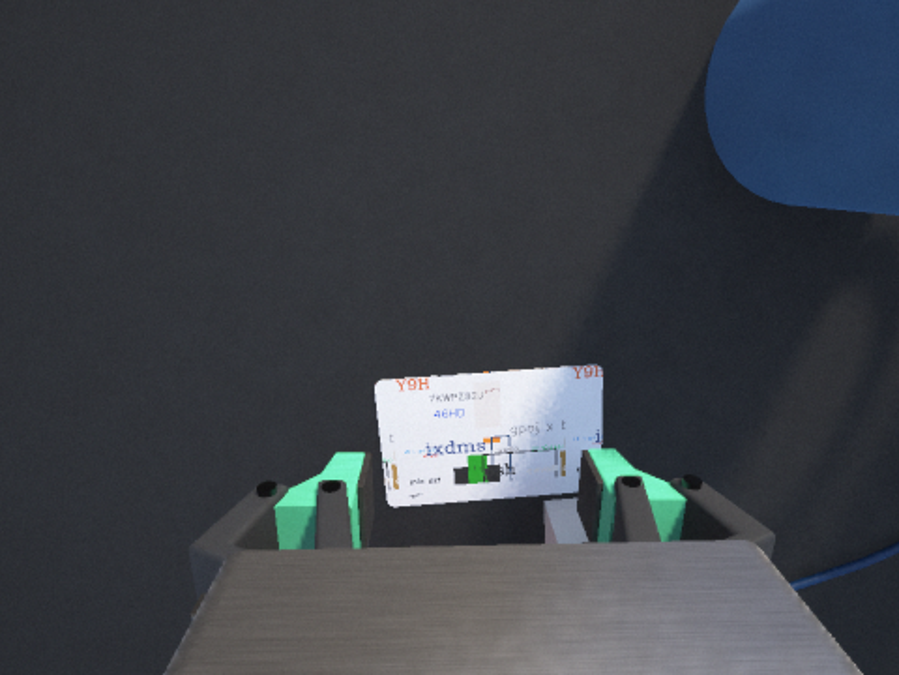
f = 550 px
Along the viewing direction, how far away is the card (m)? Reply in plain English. Seen from the camera, the card lies at a depth of 0.213 m.
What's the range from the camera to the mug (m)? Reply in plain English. Relative to the camera, the mug sits at a depth of 0.110 m.
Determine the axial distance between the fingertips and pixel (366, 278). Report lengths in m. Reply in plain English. To be level with pixel (366, 278), the gripper must still advance 0.057 m.
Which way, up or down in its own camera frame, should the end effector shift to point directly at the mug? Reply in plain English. Pointing the TCP at the mug means moving it in the image up.
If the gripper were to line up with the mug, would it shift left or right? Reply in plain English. Horizontally, the mug is offset from the gripper to the right.
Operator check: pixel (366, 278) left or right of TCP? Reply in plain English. With respect to the fingers, pixel (366, 278) is located on the left.
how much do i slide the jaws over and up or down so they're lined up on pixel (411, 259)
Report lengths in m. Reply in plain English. To point right at pixel (411, 259), I need to shift 0.020 m left and 0.053 m up.
